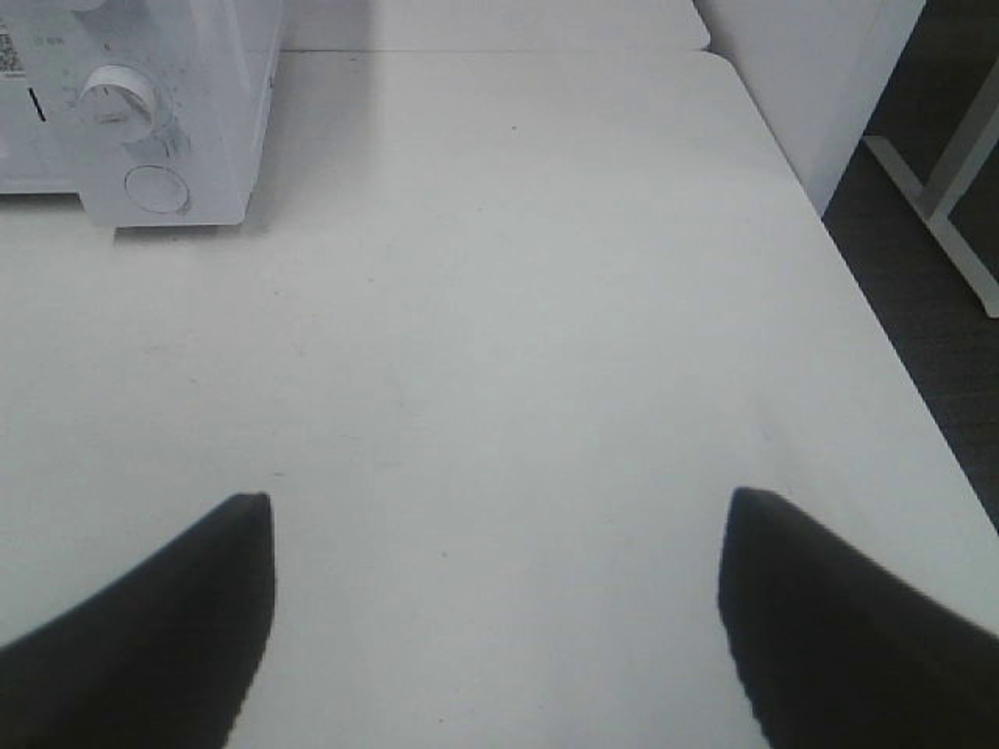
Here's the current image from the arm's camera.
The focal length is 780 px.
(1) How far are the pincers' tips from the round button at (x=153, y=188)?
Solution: About 16.9 in from the round button at (x=153, y=188).
